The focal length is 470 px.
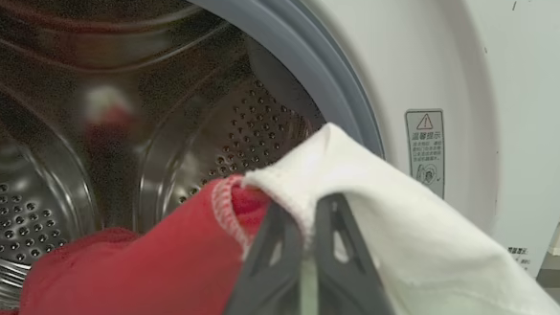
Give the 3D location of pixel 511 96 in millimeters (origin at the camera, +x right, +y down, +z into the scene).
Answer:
(128, -34, 248)

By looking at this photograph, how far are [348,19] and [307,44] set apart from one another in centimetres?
2.4

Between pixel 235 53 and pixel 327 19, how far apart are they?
0.924 ft

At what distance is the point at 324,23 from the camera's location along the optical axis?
21.1 cm

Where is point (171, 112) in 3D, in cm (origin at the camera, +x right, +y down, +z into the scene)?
(-11.1, -4.7, 49.3)

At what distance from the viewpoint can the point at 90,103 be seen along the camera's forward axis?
18.39 inches

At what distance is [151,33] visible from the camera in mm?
447

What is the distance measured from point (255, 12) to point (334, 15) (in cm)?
3.9

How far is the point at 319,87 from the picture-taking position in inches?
8.57

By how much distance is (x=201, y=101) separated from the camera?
19.46 inches

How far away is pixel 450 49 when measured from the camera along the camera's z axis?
237 mm

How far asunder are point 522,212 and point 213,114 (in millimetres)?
321

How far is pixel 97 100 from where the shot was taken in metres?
0.467

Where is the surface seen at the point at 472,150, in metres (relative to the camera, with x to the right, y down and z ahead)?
(0.112, -0.004, 0.265)

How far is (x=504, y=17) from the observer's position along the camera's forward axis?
22.9 centimetres

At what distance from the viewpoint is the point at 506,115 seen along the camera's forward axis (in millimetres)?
251
